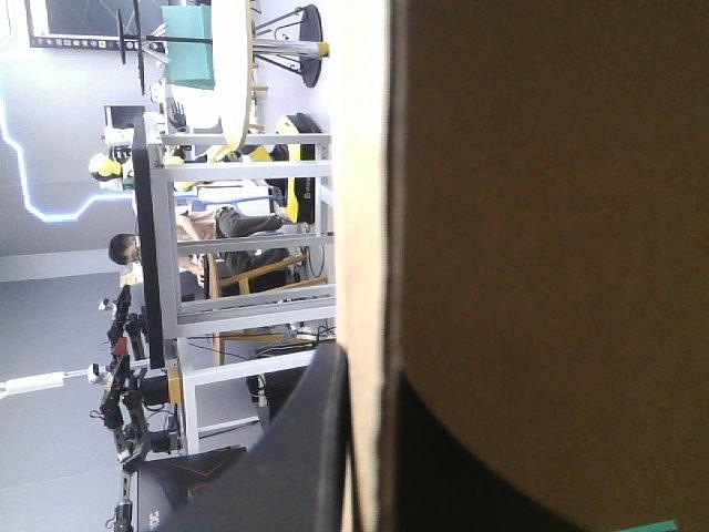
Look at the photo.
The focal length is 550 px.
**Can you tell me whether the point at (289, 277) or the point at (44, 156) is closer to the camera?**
The point at (289, 277)

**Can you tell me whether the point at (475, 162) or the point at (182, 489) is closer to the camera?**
The point at (475, 162)

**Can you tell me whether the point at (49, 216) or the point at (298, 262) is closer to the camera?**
The point at (298, 262)

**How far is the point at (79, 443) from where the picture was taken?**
Roughly 3.53 m

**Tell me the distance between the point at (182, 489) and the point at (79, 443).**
Roughly 2.17 m

